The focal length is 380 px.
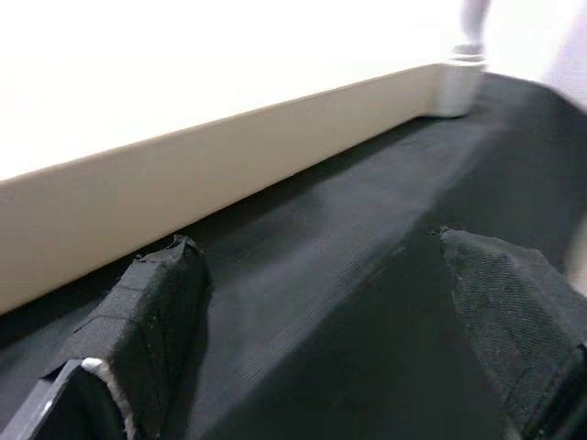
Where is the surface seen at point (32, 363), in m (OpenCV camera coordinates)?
(-0.064, 0.033, 0.089)

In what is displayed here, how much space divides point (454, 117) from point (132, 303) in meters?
0.278

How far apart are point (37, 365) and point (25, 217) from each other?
0.114 ft

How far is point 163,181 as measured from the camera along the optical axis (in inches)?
4.44

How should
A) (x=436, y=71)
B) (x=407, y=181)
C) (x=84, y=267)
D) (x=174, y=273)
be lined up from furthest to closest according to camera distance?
1. (x=436, y=71)
2. (x=407, y=181)
3. (x=84, y=267)
4. (x=174, y=273)

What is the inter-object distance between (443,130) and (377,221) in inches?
5.33

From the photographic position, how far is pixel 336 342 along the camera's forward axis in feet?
0.365

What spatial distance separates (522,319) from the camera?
72mm

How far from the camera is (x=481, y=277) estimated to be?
85 mm

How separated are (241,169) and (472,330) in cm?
9.2

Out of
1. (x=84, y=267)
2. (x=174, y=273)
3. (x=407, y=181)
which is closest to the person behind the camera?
(x=174, y=273)

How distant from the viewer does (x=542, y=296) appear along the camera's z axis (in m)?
0.068

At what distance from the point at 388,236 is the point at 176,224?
3.19 inches

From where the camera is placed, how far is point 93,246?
10.5cm

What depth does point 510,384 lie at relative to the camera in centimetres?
7.3

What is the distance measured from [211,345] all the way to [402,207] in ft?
0.350

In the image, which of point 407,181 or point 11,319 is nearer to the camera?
point 11,319

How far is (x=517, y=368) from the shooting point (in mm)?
73

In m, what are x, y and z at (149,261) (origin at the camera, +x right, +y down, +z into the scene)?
(-0.033, 0.008, 0.081)

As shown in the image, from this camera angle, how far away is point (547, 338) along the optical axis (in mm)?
66

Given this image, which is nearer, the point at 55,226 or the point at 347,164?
the point at 55,226

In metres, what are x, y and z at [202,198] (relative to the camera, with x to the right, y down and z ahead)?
(-0.034, -0.009, 0.129)
